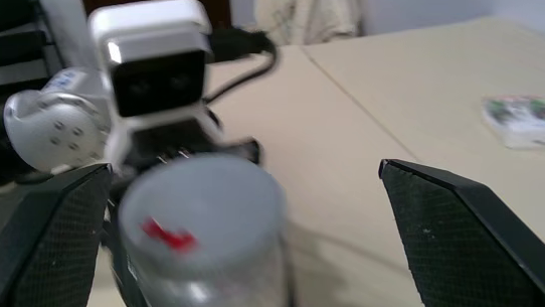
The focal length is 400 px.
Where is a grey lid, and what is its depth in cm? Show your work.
Pixel: (221, 199)
Endpoints: (121, 225), (283, 202)
Size in pixels = sqrt((283 - 121)^2 + (225 - 202)^2) = 164 px
Real size ≈ 4.7 cm
Depth = focal length * real size / size in pixels = 400 * 4.7 / 164 = 11.5 cm
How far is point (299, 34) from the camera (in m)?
1.277
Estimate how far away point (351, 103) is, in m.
0.529
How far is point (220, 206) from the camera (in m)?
0.114
